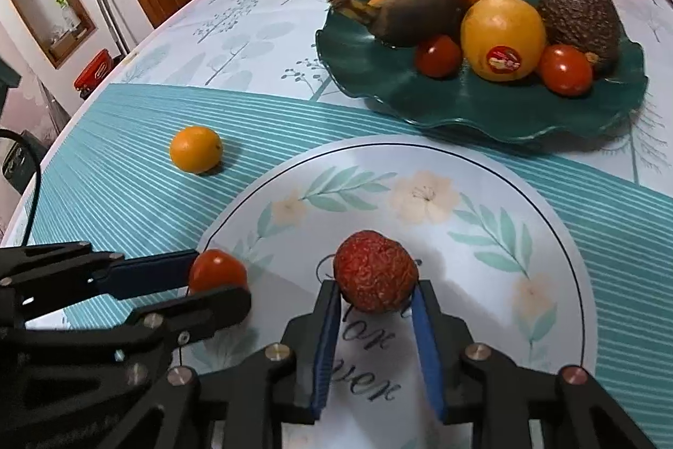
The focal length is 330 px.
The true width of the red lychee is 3.2 centimeters.
